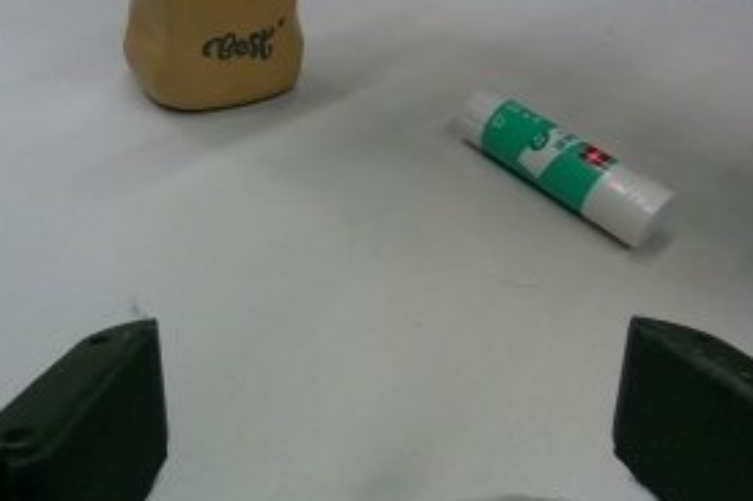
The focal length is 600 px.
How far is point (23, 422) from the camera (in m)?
0.07
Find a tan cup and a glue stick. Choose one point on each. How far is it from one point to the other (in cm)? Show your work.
Tan cup: at (214, 45), depth ≈ 25.5 cm
Glue stick: at (565, 168), depth ≈ 24.4 cm
Gap across the image ≈ 15.7 cm
Depth gap = 25.5 - 24.4 = 1.1 cm
Total distance = √(gap across the image² + depth gap²) = √(15.7² + 1.1²) = 15.7 cm
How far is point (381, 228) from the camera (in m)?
0.24
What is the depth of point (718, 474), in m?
0.08
